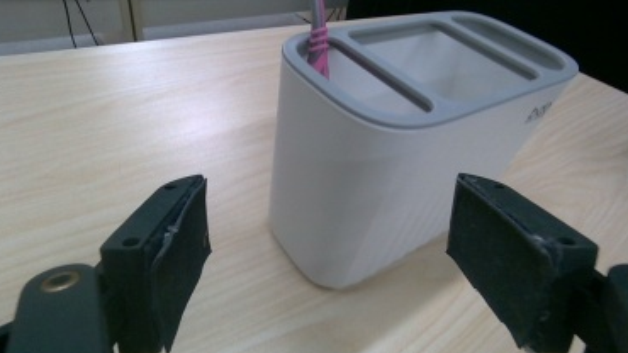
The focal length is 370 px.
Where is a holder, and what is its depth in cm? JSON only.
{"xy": [409, 167], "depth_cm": 13.8}
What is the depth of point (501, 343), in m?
0.19
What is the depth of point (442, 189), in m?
0.17
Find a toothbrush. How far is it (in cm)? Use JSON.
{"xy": [318, 22], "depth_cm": 15.1}
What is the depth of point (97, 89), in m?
0.31
